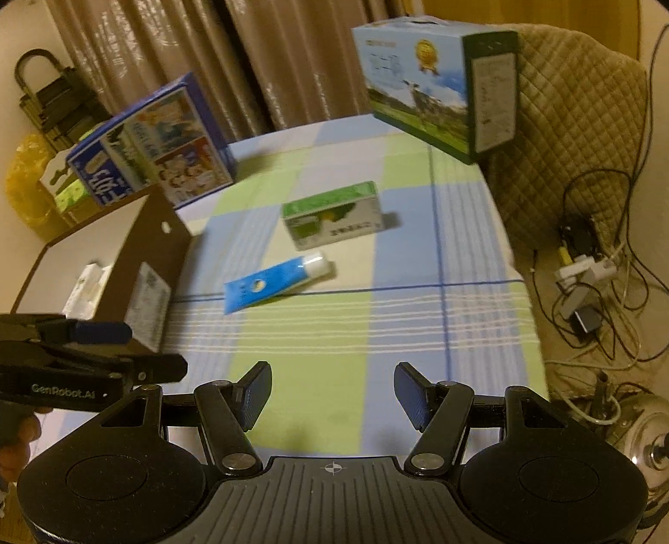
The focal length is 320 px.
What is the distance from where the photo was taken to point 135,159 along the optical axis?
0.473 meters

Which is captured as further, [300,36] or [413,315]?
[300,36]

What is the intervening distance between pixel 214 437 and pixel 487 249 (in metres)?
0.345

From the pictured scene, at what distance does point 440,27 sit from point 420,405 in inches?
18.76

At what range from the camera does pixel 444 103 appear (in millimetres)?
400

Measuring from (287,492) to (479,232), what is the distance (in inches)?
14.46

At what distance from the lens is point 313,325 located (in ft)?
1.092

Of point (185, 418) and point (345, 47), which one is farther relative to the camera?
point (345, 47)

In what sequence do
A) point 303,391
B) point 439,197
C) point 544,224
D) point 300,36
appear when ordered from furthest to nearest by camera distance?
point 300,36 > point 544,224 > point 439,197 > point 303,391

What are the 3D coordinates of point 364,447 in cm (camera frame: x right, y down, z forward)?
(2.5, 14.4, 23.7)

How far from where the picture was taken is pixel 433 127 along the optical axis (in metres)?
0.462

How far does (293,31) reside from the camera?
1152mm

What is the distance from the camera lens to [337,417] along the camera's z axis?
261mm

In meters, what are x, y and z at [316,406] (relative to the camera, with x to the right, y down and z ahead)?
(-0.017, 0.121, 0.274)

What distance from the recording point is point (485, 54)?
315 millimetres

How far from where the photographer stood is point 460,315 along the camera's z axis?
0.296 m

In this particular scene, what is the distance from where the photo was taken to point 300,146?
0.602 meters

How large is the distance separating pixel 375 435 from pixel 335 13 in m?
1.548

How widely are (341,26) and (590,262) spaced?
133.3 cm

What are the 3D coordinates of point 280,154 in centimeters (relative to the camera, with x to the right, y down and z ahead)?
(-10.7, -23.4, 60.3)

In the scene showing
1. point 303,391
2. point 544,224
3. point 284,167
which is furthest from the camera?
point 544,224

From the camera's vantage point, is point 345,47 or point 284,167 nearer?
point 284,167

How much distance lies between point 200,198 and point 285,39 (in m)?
1.141
